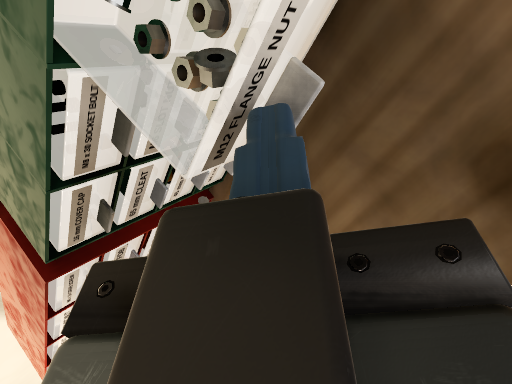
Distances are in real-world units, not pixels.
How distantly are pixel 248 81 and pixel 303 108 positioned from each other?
3.5 cm

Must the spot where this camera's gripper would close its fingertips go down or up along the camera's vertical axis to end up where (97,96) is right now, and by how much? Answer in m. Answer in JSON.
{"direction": "up", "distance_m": 0.043}

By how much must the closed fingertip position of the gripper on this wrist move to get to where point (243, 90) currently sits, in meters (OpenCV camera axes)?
(-0.015, -0.017, -0.007)

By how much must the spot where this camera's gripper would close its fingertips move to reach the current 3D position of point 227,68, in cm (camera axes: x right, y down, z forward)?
(-2.5, -4.1, 2.6)

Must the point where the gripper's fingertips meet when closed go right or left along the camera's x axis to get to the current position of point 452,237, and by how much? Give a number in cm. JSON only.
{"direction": "right", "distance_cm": 3.3}

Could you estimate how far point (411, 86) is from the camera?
349 mm

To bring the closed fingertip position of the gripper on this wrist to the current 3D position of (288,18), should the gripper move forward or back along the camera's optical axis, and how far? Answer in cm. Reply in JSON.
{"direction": "back", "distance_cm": 2.4}

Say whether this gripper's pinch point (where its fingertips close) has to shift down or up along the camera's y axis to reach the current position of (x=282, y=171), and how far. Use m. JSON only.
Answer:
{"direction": "down", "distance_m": 0.024}

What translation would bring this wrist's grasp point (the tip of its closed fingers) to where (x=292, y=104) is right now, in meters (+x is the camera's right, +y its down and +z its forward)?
(0.011, -0.016, 0.012)

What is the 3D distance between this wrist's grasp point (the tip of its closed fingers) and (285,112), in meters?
0.019

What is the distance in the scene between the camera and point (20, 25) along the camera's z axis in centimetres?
19.9

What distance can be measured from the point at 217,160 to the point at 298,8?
8.9cm

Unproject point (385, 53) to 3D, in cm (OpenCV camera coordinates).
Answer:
(14.6, -15.6, 35.3)

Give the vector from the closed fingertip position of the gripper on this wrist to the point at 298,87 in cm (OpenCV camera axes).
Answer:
(1.3, -2.3, 0.7)

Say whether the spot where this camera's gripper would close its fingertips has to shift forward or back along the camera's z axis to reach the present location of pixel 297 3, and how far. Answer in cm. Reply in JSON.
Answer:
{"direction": "back", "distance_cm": 2.7}

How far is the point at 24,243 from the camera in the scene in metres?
0.406

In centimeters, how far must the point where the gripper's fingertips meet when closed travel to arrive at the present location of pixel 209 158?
4.2

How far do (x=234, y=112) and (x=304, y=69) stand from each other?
0.135 ft

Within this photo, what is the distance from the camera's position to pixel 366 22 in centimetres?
35.4

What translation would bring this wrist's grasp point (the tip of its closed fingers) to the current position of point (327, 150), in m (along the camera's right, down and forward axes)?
(0.090, -0.027, 0.281)
